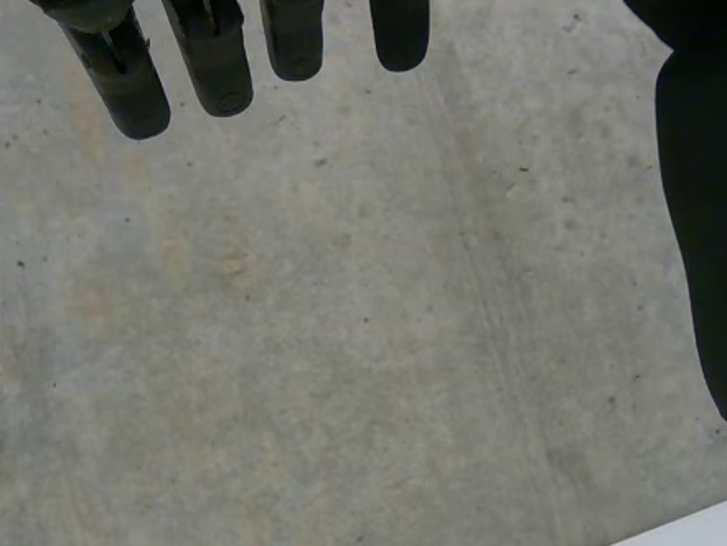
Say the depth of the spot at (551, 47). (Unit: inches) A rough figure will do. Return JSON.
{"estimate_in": 28}

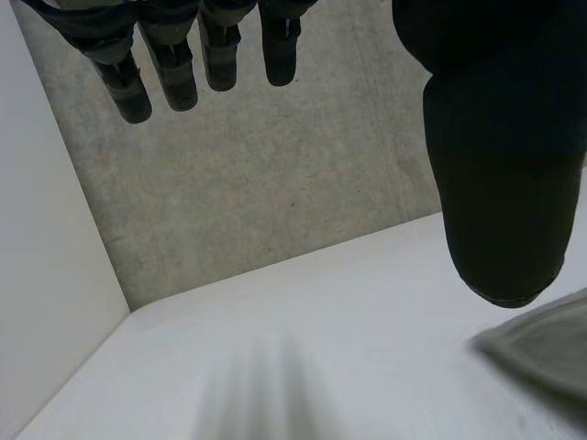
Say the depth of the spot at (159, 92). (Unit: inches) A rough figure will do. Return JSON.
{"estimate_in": 25}

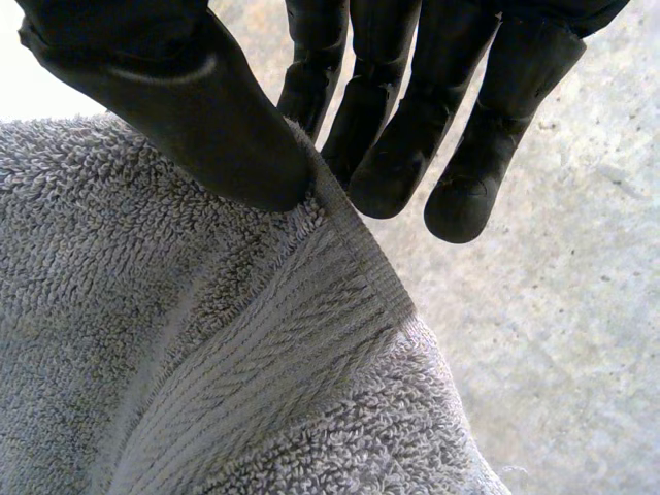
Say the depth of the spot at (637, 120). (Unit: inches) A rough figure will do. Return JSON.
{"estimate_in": 24}

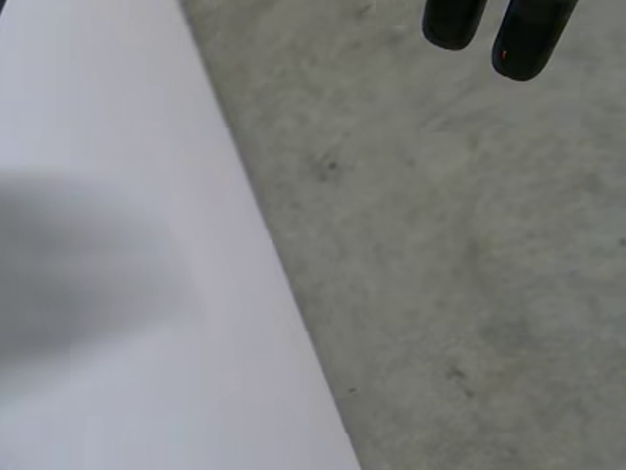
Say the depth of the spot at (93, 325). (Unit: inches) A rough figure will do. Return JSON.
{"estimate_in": 14}

